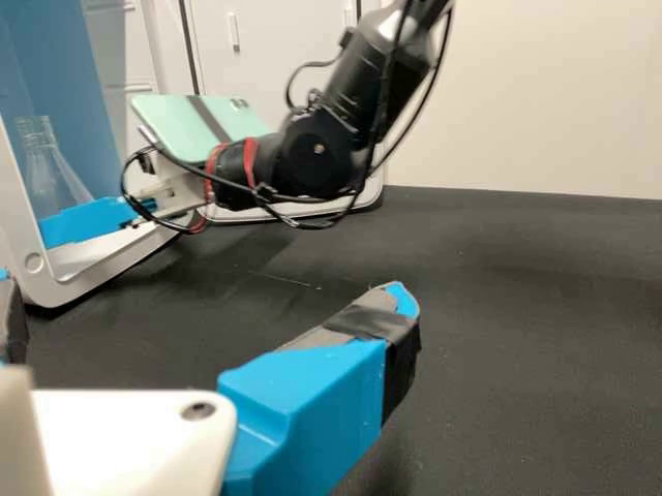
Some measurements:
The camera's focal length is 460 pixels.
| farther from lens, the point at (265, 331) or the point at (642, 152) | The point at (642, 152) |
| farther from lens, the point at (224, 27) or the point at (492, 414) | The point at (224, 27) |
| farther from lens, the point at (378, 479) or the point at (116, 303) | The point at (116, 303) |
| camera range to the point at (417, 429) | 29.6 centimeters |
